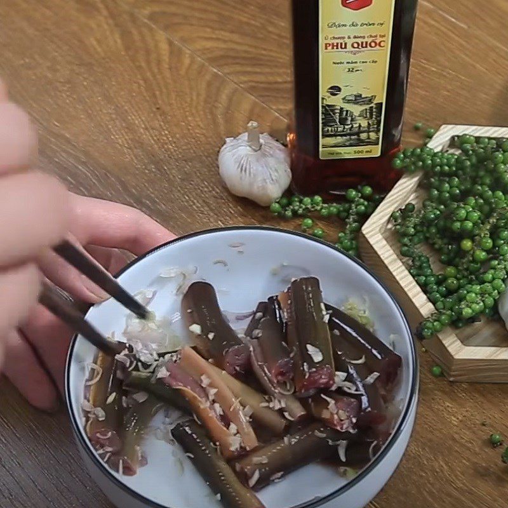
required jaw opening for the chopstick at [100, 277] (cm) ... 1
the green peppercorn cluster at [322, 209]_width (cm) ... 3
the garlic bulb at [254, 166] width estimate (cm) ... 5
